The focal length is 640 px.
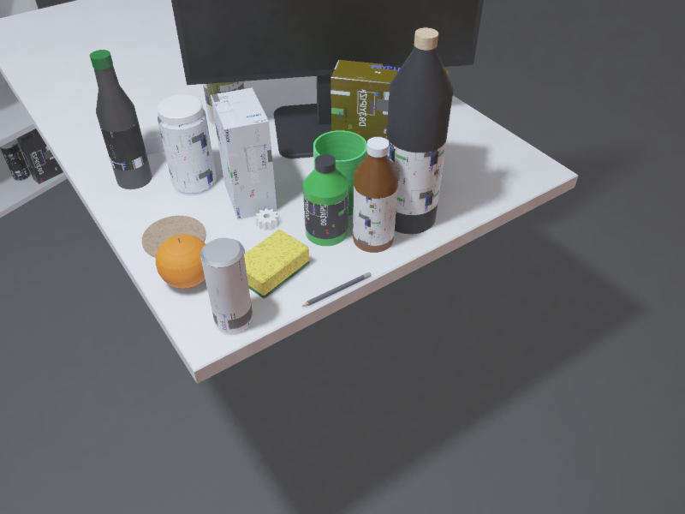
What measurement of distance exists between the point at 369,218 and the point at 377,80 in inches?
8.27

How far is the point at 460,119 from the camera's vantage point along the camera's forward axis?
1.254 m

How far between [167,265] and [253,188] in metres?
0.198

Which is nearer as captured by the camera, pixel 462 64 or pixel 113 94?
pixel 113 94

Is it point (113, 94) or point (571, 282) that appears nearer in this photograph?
point (113, 94)

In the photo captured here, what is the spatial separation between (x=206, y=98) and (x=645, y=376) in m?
1.219

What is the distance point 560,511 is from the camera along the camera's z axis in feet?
4.371

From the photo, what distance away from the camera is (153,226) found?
101.9 centimetres

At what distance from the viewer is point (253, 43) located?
1079 mm

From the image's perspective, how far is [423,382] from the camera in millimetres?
1561

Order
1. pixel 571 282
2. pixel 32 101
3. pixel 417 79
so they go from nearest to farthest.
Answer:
pixel 417 79
pixel 32 101
pixel 571 282

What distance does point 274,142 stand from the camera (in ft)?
3.921

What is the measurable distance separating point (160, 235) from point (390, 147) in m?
0.383

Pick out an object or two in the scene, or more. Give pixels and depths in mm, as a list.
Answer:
- bottle [419,132]: 883 mm
- gear [267,219]: 1014 mm
- box [245,152]: 955 mm
- pen [337,289]: 920 mm

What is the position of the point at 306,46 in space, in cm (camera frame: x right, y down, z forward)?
(-6.2, -36.0, 109.7)

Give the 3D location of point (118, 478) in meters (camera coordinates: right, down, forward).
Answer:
(-0.483, 0.477, 1.381)

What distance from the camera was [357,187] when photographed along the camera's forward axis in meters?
0.915

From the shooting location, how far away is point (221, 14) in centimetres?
103.8
